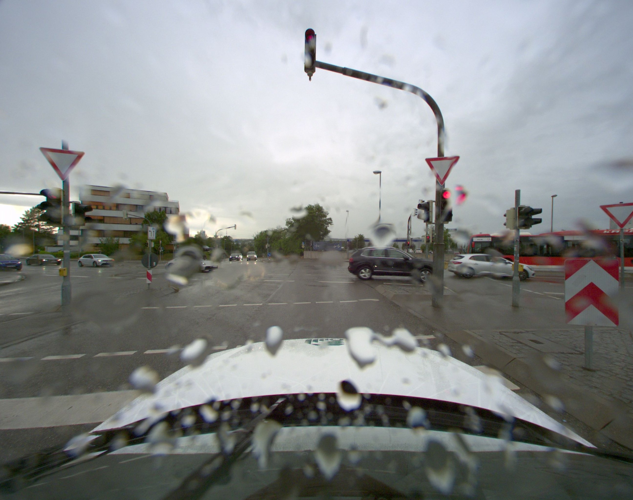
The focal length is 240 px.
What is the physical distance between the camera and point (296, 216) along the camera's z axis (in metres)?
58.1

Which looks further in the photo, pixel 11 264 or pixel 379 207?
pixel 11 264

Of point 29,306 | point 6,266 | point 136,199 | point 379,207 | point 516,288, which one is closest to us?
point 516,288

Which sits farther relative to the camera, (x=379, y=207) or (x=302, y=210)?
(x=302, y=210)

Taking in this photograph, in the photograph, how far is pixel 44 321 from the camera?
5.30m

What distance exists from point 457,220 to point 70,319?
977 cm

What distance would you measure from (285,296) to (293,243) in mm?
55457

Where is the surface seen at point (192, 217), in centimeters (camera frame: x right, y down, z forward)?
(-2050, -489, 3783)

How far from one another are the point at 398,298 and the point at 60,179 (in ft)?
30.5

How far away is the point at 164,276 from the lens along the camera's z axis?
9.06m

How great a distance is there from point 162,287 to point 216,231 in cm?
3579

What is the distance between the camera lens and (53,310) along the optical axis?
20.9 feet

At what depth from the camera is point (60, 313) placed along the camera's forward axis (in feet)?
19.9

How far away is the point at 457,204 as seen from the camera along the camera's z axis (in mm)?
6248

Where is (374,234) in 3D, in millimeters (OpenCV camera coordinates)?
(4504, -1218, 19930)

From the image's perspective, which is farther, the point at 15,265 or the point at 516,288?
the point at 15,265

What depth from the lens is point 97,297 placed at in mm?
7580

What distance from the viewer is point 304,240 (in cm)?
5178

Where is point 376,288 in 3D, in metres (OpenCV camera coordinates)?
(2.12, 1.49, 9.02)

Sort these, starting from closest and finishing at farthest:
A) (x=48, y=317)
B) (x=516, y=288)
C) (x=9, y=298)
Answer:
(x=516, y=288) < (x=48, y=317) < (x=9, y=298)

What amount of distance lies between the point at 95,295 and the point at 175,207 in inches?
2447

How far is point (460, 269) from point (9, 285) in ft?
80.1

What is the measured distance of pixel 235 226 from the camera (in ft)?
139
